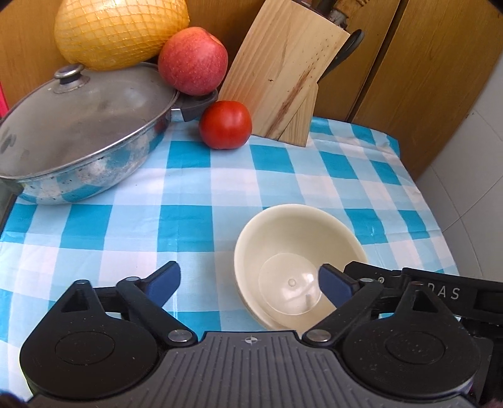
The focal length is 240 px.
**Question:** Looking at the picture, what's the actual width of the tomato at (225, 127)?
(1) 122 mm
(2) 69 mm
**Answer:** 2

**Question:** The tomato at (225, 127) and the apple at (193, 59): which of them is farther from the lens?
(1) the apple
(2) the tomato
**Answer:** 2

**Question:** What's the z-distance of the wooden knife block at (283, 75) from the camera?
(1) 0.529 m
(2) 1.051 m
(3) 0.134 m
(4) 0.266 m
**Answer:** 4

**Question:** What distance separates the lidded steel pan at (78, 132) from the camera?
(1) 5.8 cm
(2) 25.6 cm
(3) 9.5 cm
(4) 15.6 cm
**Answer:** 2

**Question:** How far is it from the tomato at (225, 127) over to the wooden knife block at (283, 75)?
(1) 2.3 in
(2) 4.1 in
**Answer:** 2

